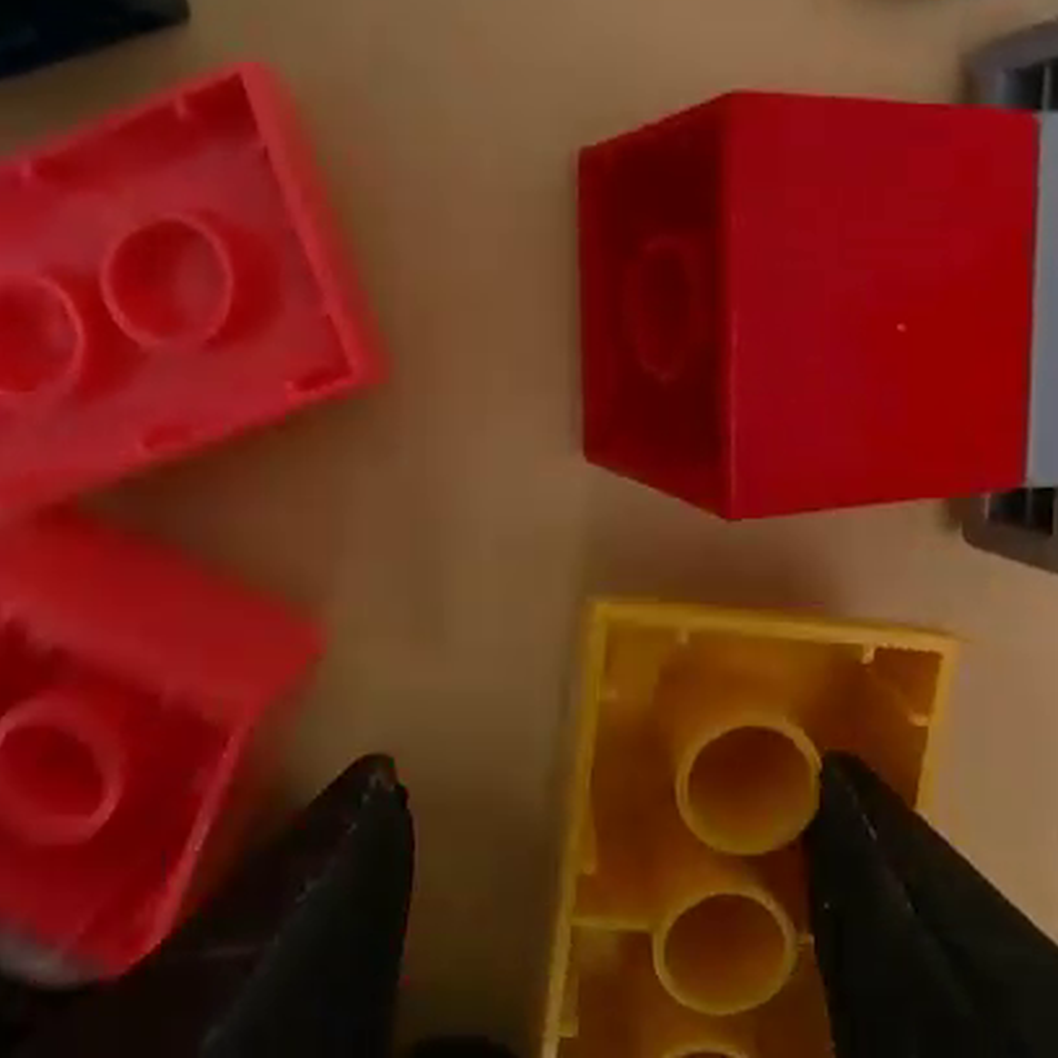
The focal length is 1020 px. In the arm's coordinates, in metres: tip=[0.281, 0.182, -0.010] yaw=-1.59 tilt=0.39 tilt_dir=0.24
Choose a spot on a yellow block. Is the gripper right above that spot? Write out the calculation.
Yellow block: at (621, 683)
Where the gripper would land: (607, 796)
Error right in the picture ≈ 0.002 m
Error up in the picture ≈ 0.011 m
Picture right, in the arm's axes = (cos(yaw), sin(yaw)) = (cos(-1.59), sin(-1.59)) = (-0.019, -1.000)
Picture up, in the arm's axes = (-sin(yaw), cos(yaw)) = (1.000, -0.019)
Move = error right * picture right + error up * picture up = 0.002 * (-0.019, -1.000) + 0.011 * (1.000, -0.019) = (0.011, -0.002) m
Target = tip + move = (0.281, 0.182) + (0.011, -0.002) = (0.292, 0.180) m
Distance to move = sqrt(0.011^2 + (-0.002)^2) = 0.011 m
Lined up (within 0.02 m)? 0.011 < 0.02, so yes
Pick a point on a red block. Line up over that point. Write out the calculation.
Red block: at (888, 304)
Where the gripper would land: (607, 796)
Error right in the picture ≈ 0.024 m
Error up in the picture ≈ 0.046 m
Picture right, in the arm's axes = (cos(yaw), sin(yaw)) = (cos(-1.59), sin(-1.59)) = (-0.019, -1.000)
Picture up, in the arm's axes = (-sin(yaw), cos(yaw)) = (1.000, -0.019)
Move = error right * picture right + error up * picture up = 0.024 * (-0.019, -1.000) + 0.046 * (1.000, -0.019) = (0.046, -0.025) m
Target = tip + move = (0.281, 0.182) + (0.046, -0.025) = (0.327, 0.157) m
Distance to move = sqrt(0.046^2 + (-0.025)^2) = 0.052 m
Lined up before moving (within 0.02 m)? 0.052 >= 0.02, so no
